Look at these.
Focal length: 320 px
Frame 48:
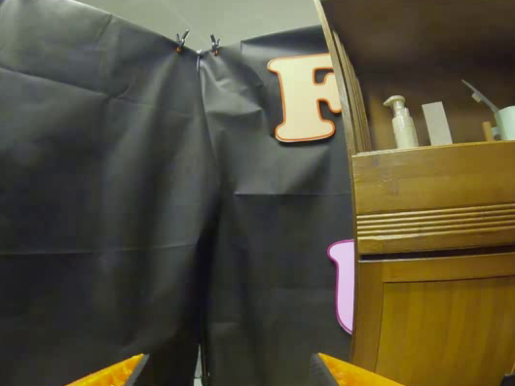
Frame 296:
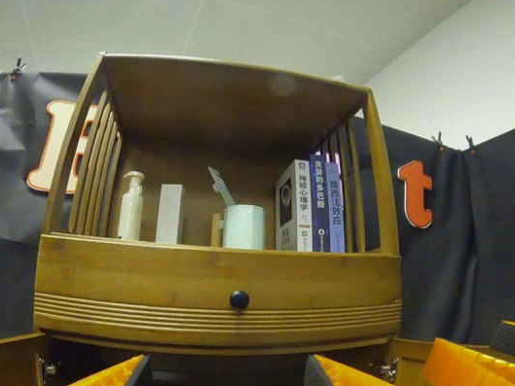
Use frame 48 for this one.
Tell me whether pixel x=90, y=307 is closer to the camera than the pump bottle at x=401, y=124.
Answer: yes
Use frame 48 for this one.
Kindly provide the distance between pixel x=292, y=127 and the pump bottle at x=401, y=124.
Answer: around 13.1 inches
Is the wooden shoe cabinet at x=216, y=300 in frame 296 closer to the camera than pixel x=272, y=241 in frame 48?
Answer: yes
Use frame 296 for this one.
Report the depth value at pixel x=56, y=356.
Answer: around 12.3 inches
